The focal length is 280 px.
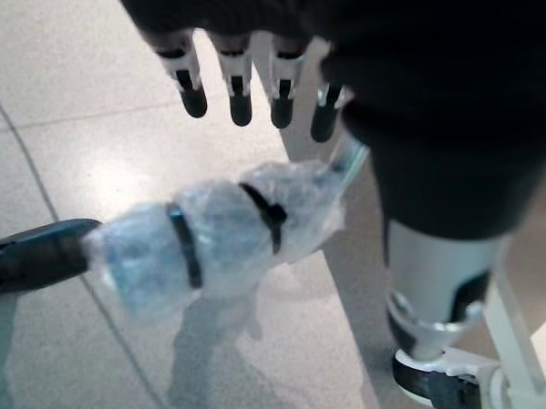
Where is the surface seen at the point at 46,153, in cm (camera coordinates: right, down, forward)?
(-29.4, -6.6, 37.2)

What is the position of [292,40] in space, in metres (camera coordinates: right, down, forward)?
(0.009, -0.081, 0.145)

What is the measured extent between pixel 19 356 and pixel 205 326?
0.205 metres

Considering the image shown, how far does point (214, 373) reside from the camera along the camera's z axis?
1.220ft

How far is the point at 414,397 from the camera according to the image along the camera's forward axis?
0.400 meters

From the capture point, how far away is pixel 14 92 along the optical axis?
37.8 centimetres

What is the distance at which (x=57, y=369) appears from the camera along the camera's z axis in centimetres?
31.8

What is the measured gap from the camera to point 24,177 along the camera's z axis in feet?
1.171

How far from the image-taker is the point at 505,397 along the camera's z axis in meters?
0.339

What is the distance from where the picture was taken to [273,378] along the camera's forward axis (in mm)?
396

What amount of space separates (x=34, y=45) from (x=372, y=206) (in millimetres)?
576

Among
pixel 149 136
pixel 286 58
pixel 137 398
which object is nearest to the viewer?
pixel 286 58

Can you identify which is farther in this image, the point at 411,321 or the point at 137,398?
the point at 137,398

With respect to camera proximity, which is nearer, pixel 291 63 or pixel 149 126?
pixel 291 63

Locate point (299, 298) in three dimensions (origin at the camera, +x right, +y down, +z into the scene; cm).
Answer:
(4.1, 14.6, 43.7)

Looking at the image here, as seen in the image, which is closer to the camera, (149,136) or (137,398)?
(137,398)

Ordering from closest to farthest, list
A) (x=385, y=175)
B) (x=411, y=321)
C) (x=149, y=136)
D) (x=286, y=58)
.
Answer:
(x=385, y=175) < (x=411, y=321) < (x=286, y=58) < (x=149, y=136)

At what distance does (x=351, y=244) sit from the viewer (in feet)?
1.619

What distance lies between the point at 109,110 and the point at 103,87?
3.6 centimetres

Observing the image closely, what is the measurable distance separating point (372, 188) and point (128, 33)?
47.9 cm

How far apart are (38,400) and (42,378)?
0.023 meters

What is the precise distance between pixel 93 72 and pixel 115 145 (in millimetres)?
115

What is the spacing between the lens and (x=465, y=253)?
102mm
